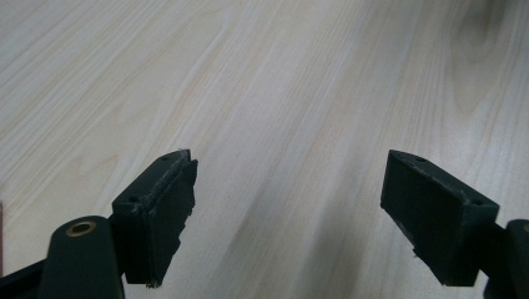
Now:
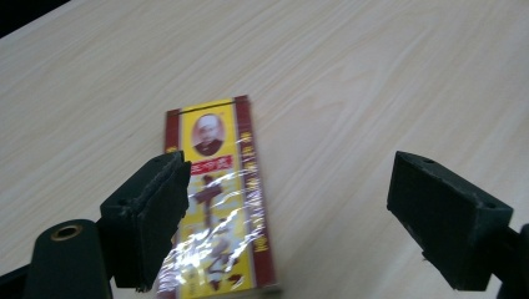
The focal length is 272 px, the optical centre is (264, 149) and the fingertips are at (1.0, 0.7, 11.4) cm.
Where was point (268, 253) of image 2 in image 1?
out of view
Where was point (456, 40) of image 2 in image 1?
[252, 39]
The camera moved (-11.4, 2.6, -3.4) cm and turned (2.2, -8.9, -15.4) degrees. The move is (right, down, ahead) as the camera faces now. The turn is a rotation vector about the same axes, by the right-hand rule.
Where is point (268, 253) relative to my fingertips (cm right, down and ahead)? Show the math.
Match in image 1: out of view, so can't triangulate
Depth by eye ≈ 13.5 cm
Right of the camera = (x - centre x) · depth / focal length = (268 - 264) · 13.5 / 272 = 0.2 cm
Down from the camera = (y - centre y) · depth / focal length = (253 - 149) · 13.5 / 272 = 5.2 cm
Offset = (right, down, depth) - fingertips = (0.2, 5.2, 13.5) - (1.0, 0.7, 11.4) = (-0.8, 4.5, 2.1) cm
Between the fingers? no
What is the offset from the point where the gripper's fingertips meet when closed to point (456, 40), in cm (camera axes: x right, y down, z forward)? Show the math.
Match in image 1: (252, 39)
Lens distortion: small
Corrected for the turn = (252, 39) rotated by (-2.2, 8.9, 15.4) degrees = (322, 56)
Disparity in x = 322 - 456 = -134 px
Pixels from centre = 322 - 264 = 58 px
Depth = (focal length · move right - pixels from centre · move ahead) / disparity = (272 · (-11.4) - 58 · (-3.4)) / (-134) = (-3100.8 - (-197.2)) / (-134) = -2903.6 / (-134) = 21.7 cm
Right of the camera ≈ 15.5 cm
Down from the camera ≈ -8.8 cm
Offset = (right, down, depth) - fingertips = (15.5, -8.8, 21.7) - (1.0, 0.7, 11.4) = (14.5, -9.5, 10.3) cm
Between the fingers? no
